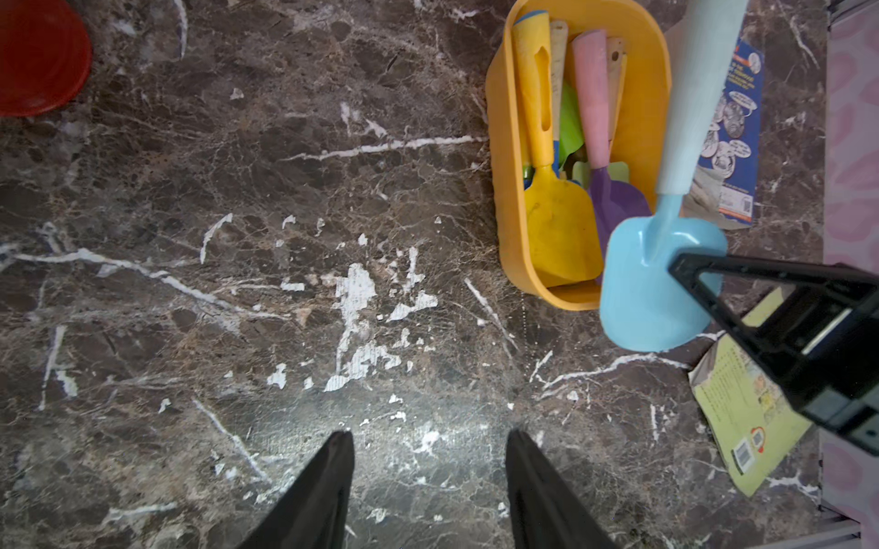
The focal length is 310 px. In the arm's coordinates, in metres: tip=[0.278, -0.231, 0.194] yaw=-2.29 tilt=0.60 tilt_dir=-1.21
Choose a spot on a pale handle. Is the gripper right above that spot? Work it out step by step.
Pale handle: at (712, 19)
Spot straight below the gripper: (365, 345)
Offset right in the image ≈ 0.157 m
Offset up in the image ≈ 0.176 m
Image right, in the arm's axes = (cos(yaw), sin(yaw)) = (cos(-2.29), sin(-2.29)) = (-0.659, -0.752)
Image up, in the arm's axes = (-sin(yaw), cos(yaw)) = (0.752, -0.659)
Move = offset right × image right + offset up × image up = 0.157 × (-0.659, -0.752) + 0.176 × (0.752, -0.659) = (0.029, -0.234) m
Target = tip + move = (0.278, -0.231) + (0.029, -0.234) = (0.307, -0.465) m
Distance to move = √(0.029² + (-0.234)²) = 0.236 m
Lined up (within 0.02 m)? 0.236 ≥ 0.02, so no
